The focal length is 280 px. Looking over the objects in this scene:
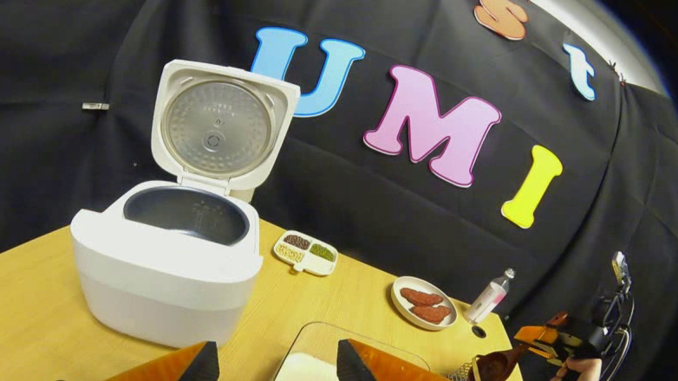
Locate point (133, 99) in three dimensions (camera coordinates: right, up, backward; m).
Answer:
(-0.657, 0.382, -0.697)

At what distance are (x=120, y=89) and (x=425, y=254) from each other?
3.903ft

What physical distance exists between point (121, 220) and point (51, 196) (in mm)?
766

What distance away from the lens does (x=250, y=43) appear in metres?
0.688

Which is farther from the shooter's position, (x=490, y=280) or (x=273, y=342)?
(x=490, y=280)

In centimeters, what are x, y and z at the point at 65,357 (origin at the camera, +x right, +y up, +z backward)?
(-32.9, -23.5, -14.8)

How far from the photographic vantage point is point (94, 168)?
700 millimetres

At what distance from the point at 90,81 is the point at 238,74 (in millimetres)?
689

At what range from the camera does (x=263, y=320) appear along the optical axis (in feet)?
1.338

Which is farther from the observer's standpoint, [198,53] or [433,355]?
[198,53]

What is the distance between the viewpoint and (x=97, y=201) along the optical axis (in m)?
0.730

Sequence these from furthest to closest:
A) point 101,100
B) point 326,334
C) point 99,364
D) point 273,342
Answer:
1. point 101,100
2. point 326,334
3. point 273,342
4. point 99,364

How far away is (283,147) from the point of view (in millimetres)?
764

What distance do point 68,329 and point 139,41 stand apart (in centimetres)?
98.9

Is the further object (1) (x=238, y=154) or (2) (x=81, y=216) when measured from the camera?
(1) (x=238, y=154)

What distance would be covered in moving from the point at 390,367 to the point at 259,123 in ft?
1.410

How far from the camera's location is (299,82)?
721 millimetres

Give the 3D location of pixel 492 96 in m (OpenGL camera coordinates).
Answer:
(0.496, 0.339, -0.723)

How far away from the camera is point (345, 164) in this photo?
2.535ft

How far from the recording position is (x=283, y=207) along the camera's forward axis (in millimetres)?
801

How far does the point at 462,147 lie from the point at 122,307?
2.845 ft

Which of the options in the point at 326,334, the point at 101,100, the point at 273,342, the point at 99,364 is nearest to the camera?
the point at 99,364

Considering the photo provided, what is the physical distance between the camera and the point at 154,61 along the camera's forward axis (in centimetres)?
67.8
